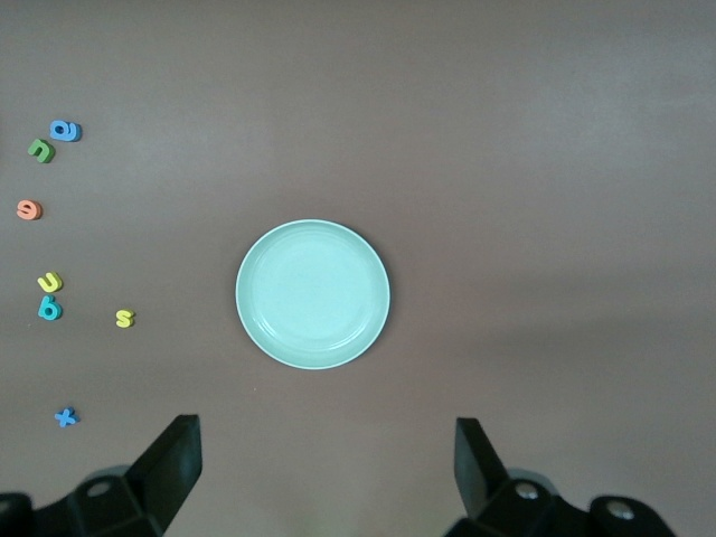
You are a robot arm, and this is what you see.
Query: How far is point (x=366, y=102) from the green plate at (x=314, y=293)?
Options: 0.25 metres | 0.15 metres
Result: 0.25 metres
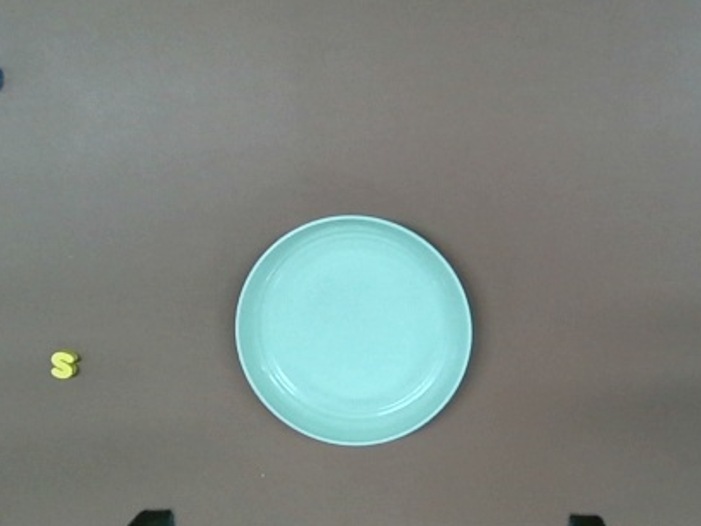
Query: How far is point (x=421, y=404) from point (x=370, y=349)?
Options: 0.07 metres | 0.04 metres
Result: 0.07 metres
